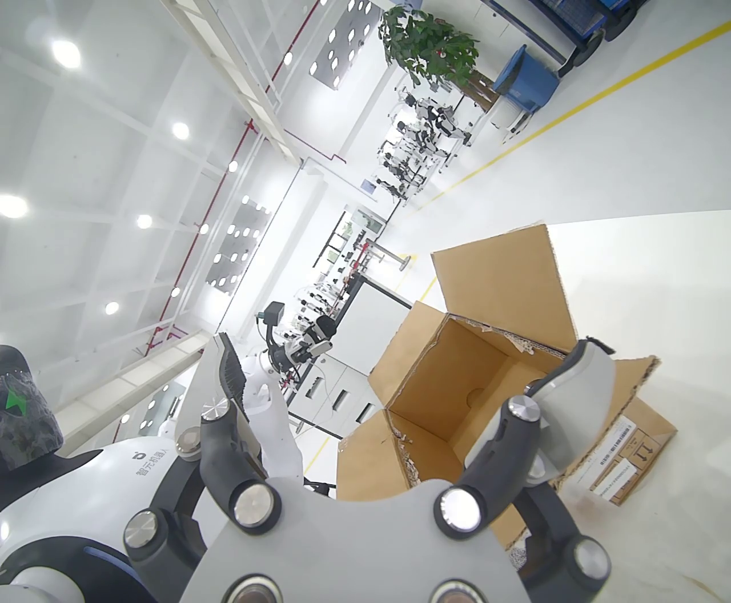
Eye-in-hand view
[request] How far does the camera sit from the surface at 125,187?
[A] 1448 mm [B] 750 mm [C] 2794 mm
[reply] C
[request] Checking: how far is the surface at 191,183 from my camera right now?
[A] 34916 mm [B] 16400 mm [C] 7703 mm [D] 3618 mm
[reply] D
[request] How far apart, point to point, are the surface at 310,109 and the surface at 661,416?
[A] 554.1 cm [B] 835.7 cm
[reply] A
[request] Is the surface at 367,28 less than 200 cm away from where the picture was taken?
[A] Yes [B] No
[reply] B
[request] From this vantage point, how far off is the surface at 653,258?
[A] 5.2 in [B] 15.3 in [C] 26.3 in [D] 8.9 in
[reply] B
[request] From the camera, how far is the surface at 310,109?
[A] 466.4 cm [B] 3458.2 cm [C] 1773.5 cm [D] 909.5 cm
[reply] A
